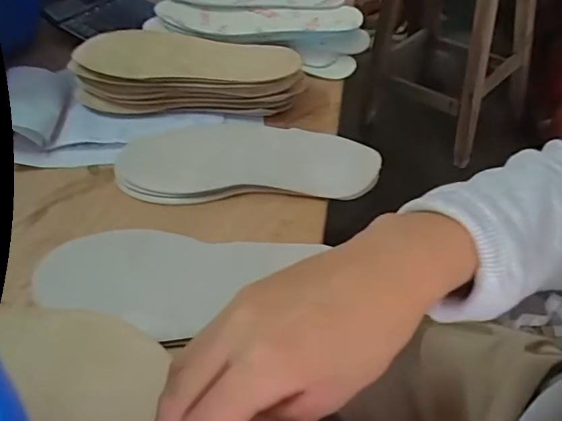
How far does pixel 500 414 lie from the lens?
1.304 ft

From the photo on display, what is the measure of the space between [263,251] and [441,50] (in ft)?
4.63

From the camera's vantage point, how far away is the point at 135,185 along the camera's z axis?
444mm

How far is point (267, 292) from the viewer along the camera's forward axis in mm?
223

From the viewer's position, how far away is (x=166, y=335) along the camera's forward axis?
33.2 cm

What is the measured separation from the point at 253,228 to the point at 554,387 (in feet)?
0.93

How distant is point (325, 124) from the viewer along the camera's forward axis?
49.4 centimetres

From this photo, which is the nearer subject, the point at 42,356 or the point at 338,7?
the point at 42,356

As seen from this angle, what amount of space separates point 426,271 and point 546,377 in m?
0.26

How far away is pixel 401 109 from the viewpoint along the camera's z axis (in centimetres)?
142.5

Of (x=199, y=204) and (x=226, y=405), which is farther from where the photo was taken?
(x=199, y=204)

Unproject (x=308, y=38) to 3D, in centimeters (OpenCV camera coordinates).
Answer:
(3.1, -19.8, 55.9)

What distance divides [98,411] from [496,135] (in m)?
1.39

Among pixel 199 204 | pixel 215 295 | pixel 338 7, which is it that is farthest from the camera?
pixel 338 7

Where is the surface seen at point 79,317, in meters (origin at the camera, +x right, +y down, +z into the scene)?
(-0.127, 0.067, 0.307)

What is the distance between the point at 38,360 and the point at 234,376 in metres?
0.16

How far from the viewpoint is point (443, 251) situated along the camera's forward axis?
9.37 inches

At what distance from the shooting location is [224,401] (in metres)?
0.20

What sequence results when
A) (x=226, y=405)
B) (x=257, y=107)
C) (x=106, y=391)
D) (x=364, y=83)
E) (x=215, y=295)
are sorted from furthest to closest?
(x=364, y=83) > (x=257, y=107) > (x=215, y=295) > (x=106, y=391) > (x=226, y=405)

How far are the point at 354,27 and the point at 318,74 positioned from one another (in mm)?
67

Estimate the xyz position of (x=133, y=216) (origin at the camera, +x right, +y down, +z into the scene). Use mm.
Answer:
(-131, 5, 430)

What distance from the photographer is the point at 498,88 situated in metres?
1.34

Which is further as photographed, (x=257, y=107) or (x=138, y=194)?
(x=257, y=107)
